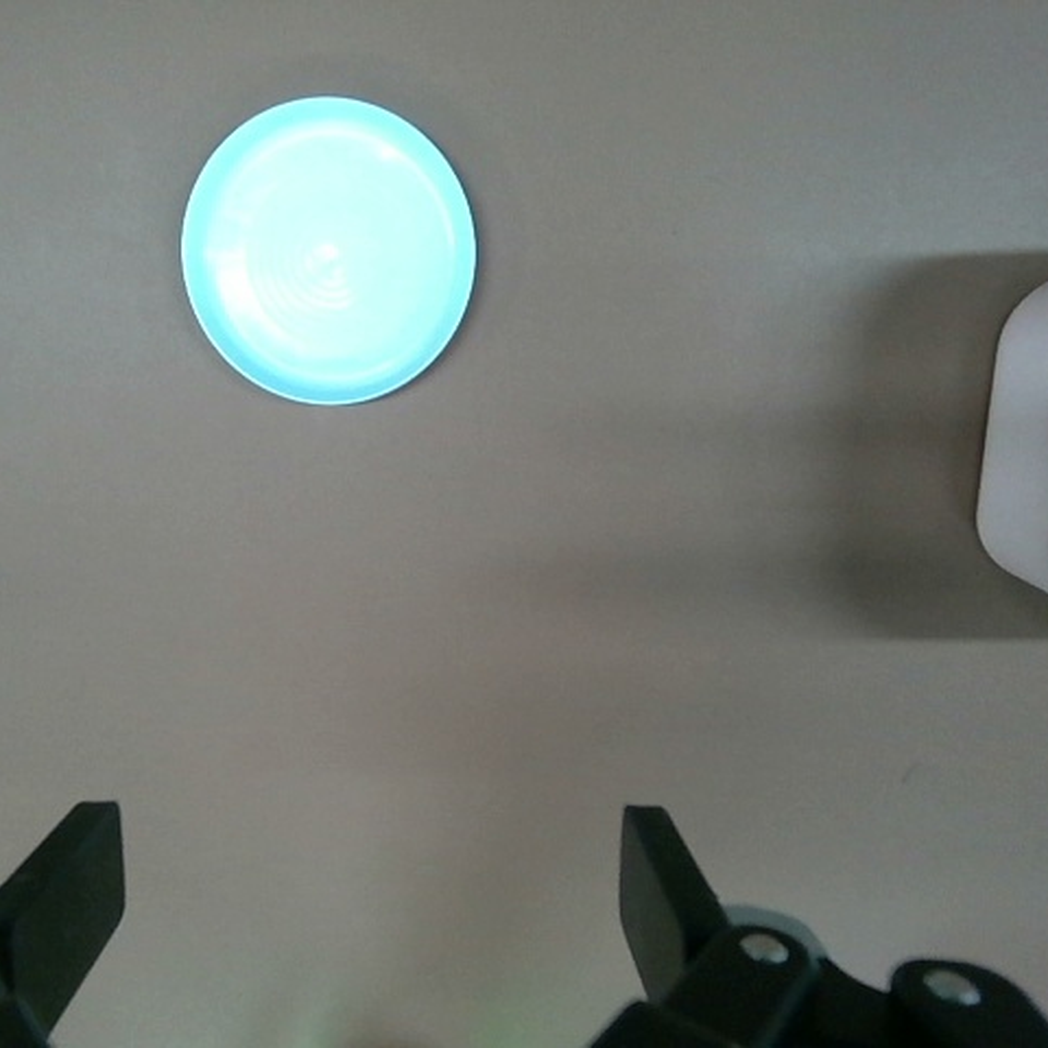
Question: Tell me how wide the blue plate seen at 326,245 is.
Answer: around 0.185 m

